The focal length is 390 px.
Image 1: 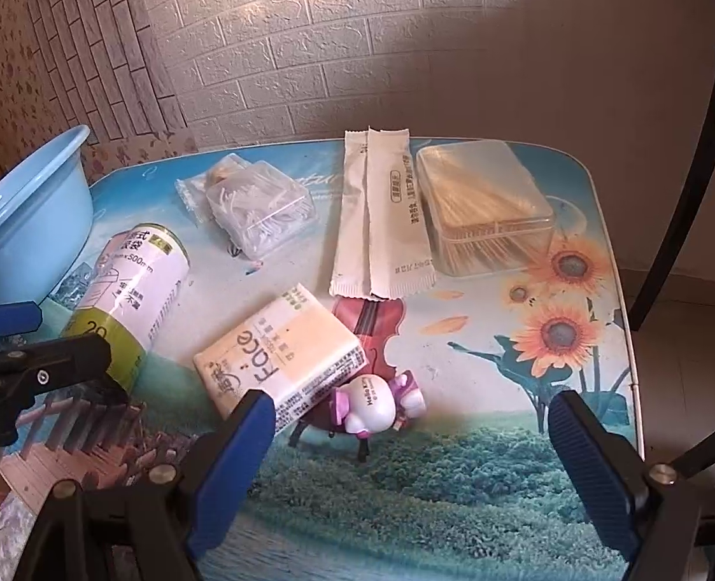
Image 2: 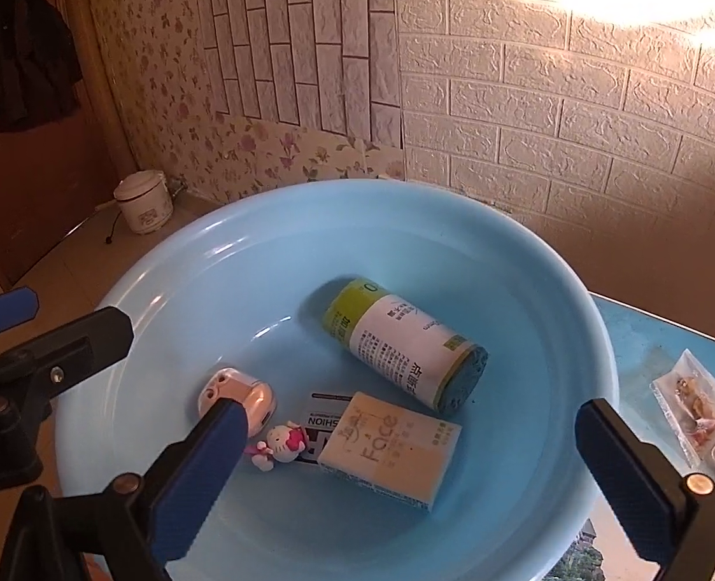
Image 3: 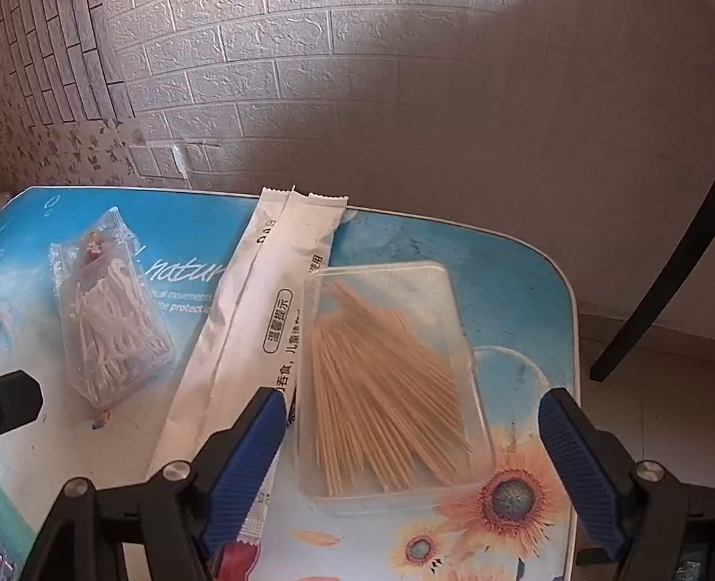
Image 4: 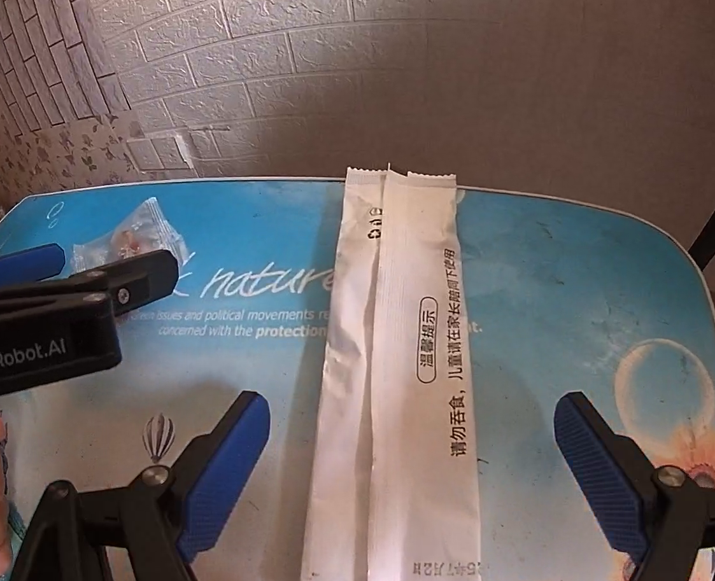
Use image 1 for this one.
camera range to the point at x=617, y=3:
361 mm.
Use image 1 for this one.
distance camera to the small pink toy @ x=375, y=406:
133 mm.
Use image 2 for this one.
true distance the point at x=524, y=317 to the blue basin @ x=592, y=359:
56 mm.
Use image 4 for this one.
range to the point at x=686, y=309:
126 mm.
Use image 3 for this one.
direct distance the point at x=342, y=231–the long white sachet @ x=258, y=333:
81 mm.
